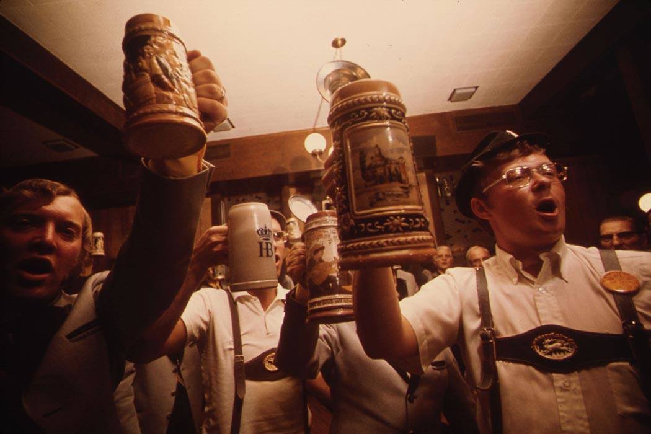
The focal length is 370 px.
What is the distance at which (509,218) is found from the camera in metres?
1.54

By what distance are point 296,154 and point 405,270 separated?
2.48m

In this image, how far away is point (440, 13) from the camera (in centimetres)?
371

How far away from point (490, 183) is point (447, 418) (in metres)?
1.49

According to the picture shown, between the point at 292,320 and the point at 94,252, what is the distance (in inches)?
101

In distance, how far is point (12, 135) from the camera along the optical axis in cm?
525

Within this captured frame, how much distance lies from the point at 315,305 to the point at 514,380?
78 centimetres

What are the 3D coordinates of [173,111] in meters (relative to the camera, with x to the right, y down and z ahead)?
(-0.29, -0.20, 0.71)

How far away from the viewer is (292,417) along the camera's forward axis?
1993 millimetres

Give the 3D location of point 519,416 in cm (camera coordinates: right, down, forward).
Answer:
(67, 69, 127)

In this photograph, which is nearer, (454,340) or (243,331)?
(454,340)

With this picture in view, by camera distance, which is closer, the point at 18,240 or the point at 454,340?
the point at 18,240

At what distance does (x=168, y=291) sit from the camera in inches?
40.0

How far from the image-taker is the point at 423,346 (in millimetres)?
1389

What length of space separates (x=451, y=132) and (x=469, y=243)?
72.5 inches

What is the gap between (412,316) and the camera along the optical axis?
4.64 feet

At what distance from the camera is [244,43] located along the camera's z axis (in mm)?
3865

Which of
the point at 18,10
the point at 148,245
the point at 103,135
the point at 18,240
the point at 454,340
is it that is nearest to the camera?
the point at 148,245

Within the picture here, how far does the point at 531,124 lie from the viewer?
577cm

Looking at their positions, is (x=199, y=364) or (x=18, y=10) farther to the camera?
(x=18, y=10)

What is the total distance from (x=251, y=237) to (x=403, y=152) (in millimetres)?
696

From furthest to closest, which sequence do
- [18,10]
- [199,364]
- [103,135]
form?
[103,135] → [18,10] → [199,364]

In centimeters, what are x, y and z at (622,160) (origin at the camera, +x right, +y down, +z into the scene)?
(485, -92, 603)
